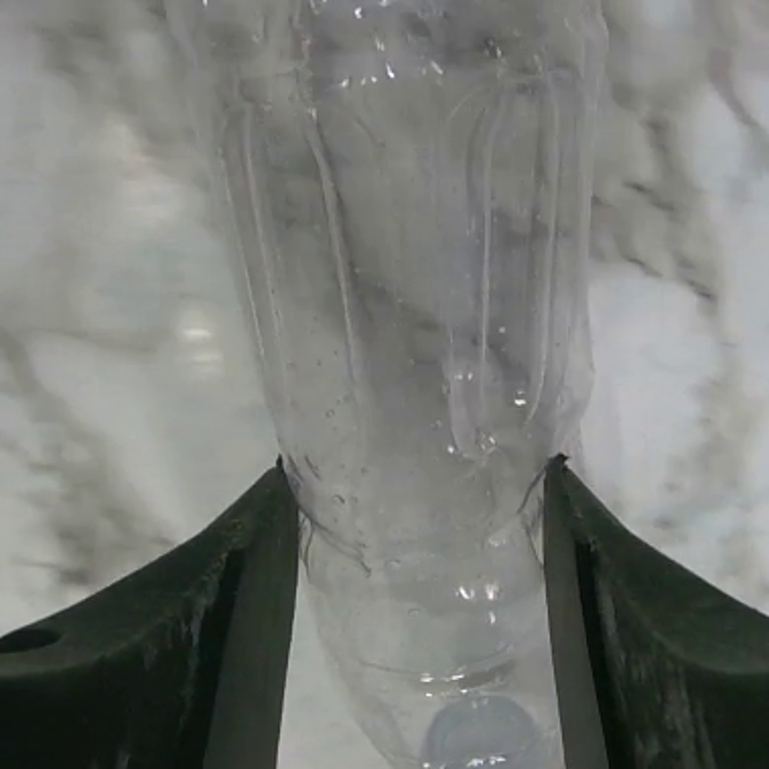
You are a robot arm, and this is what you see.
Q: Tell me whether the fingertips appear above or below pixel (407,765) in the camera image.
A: above
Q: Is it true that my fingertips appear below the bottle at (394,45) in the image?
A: yes
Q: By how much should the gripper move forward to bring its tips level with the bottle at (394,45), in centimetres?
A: 6.5 cm
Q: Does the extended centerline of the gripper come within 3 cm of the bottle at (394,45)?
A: no
